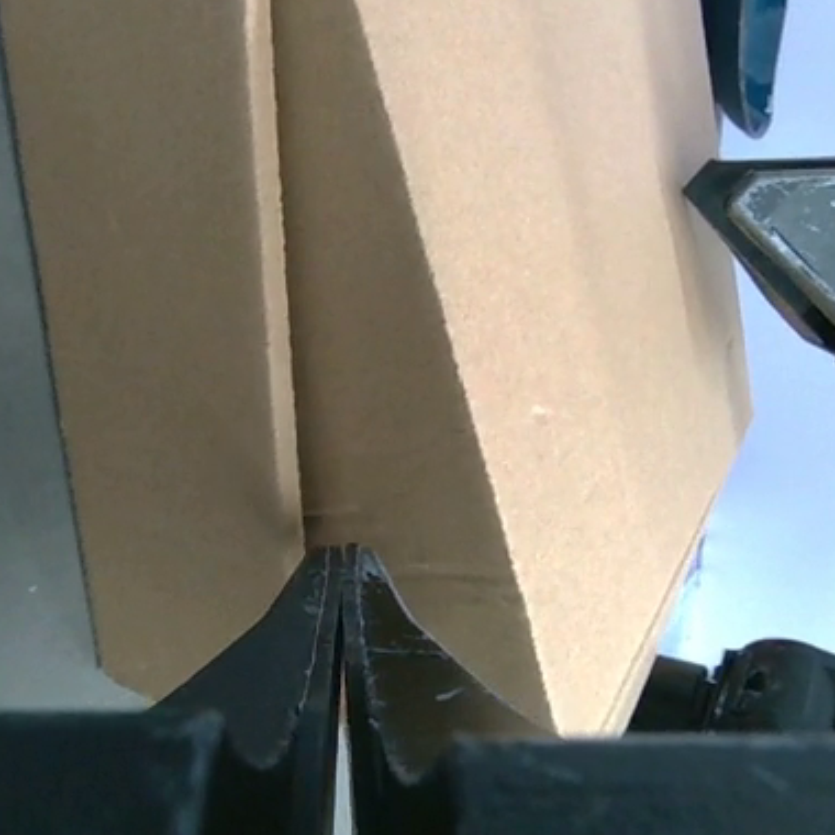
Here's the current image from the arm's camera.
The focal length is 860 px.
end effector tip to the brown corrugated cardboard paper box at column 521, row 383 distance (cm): 4.6
